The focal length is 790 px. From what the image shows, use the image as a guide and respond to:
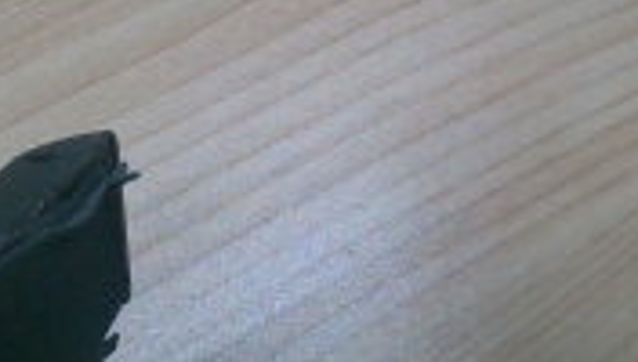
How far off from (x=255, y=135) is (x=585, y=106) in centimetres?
6.2

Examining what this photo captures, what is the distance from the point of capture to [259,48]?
0.504 feet

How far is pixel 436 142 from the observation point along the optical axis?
14.2 centimetres

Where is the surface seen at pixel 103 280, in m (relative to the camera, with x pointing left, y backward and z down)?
(0.023, -0.087, 0.011)

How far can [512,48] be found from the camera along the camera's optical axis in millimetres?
155

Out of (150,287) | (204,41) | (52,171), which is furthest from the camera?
(204,41)

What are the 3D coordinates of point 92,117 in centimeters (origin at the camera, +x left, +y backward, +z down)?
(4.1, -14.3, -1.2)

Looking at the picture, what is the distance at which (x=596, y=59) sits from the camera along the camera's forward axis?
0.154m

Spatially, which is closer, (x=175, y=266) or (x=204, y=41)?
(x=175, y=266)

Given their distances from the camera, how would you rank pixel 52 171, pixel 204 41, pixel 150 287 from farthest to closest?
1. pixel 204 41
2. pixel 150 287
3. pixel 52 171

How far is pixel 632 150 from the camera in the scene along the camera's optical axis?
142 mm

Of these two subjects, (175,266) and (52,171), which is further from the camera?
(175,266)

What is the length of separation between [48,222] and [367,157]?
0.072 meters

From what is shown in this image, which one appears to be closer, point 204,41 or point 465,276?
point 465,276

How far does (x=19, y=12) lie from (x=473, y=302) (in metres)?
0.104

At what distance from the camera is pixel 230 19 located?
15.7cm

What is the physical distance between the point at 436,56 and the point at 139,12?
0.060 metres

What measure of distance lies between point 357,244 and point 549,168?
0.038m

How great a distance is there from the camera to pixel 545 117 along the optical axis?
0.477 ft

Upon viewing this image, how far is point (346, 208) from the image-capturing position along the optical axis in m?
0.134

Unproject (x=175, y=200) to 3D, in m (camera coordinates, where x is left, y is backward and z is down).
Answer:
(0.024, -0.134, 0.003)

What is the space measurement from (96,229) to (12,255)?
16mm

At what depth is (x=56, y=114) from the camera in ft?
0.471
